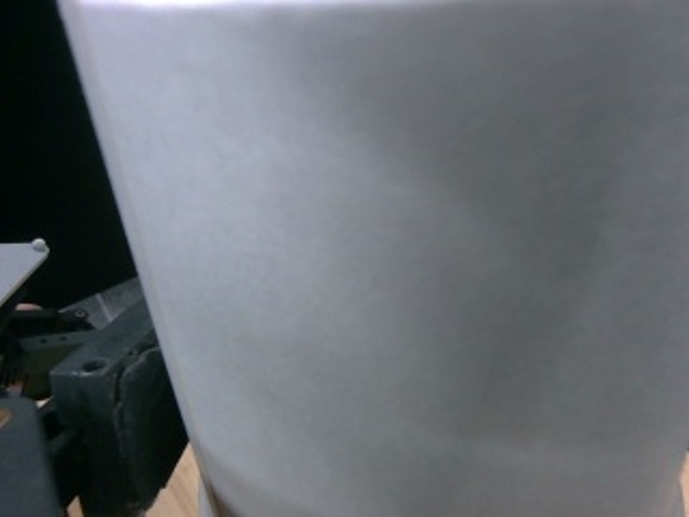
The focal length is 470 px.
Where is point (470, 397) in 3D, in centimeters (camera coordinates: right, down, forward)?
(1.3, 1.4, 4.6)

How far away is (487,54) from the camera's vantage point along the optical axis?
33mm

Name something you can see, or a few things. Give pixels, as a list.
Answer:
- top cup (438, 248)

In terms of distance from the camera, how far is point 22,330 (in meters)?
0.276

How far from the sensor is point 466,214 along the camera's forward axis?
0.123 ft

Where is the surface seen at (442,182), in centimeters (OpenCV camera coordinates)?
(0.8, -0.6, 3.7)

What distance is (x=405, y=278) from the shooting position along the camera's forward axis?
0.041 m

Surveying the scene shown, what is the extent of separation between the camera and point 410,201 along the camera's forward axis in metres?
0.038

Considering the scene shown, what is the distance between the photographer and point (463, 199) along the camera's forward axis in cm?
3.7

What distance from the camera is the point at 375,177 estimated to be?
38mm

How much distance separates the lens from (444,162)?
0.036 meters
